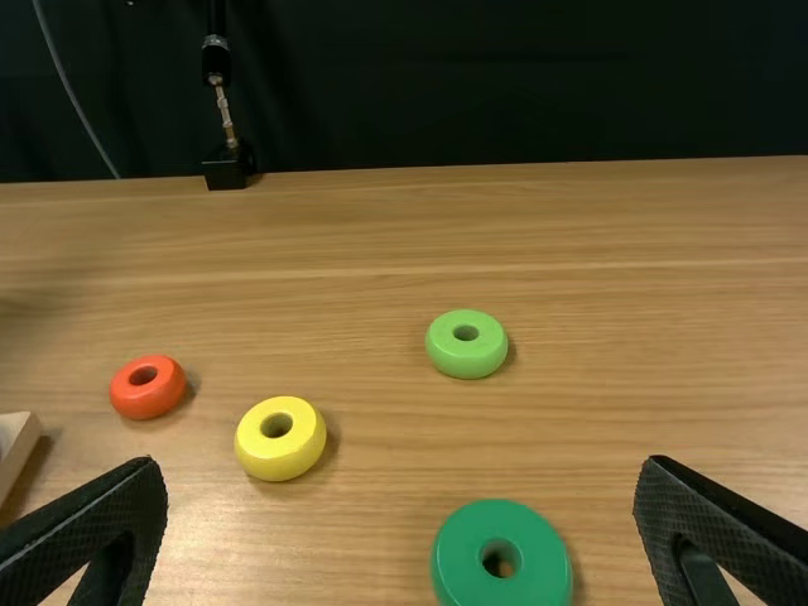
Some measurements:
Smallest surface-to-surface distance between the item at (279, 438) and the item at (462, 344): 8.0 cm
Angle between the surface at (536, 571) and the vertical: 88 degrees
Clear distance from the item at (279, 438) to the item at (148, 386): 5.9 cm
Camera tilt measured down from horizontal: 37 degrees
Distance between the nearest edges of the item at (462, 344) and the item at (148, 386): 15.1 cm
